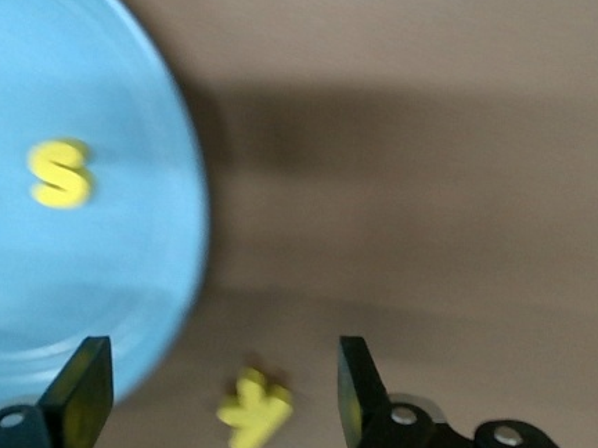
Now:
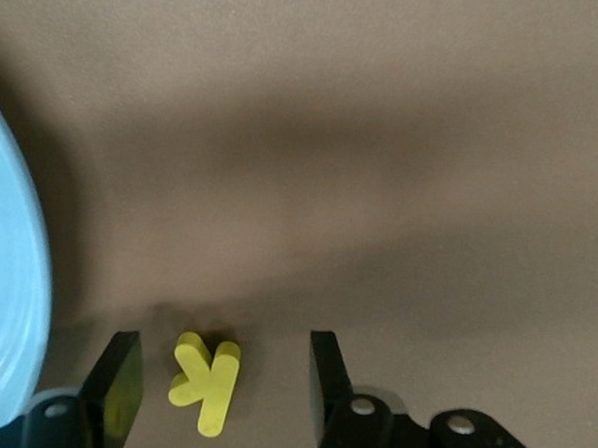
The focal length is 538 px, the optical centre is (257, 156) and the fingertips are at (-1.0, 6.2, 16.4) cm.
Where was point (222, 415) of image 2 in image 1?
[260, 444]
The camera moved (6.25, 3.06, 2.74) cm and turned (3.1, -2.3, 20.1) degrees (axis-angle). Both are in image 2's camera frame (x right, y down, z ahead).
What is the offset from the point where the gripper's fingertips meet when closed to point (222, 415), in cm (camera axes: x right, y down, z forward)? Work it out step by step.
In image 1: (260, 444)
Lens distortion: small
Without the rotation = (260, 444) rotated by (-3.1, 2.3, -20.1) degrees = (389, 460)
Disparity in x = 389 − 222 = 167 px
Pixels from centre = 389 − 257 = 132 px
Depth = (focal length × move right − pixels from centre × move ahead) ÷ disparity = (538 × 6.25 − 132 × 2.74) ÷ 167 = (3362.5 − 361.68) ÷ 167 = 3000.82 ÷ 167 = 18.0 cm
Right of the camera = (x − centre x) × depth ÷ focal length = (222 − 257) × 18.0 ÷ 538 = -1.2 cm
Down from the camera = (y − centre y) × depth ÷ focal length = (415 − 156) × 18.0 ÷ 538 = 8.7 cm
Offset = (right, down, depth) − fingertips = (-1.2, 8.7, 18.0) − (-1.0, 6.2, 16.4) = (-0.2, 2.5, 1.6) cm
If I closed now, would that point be between the fingertips? no
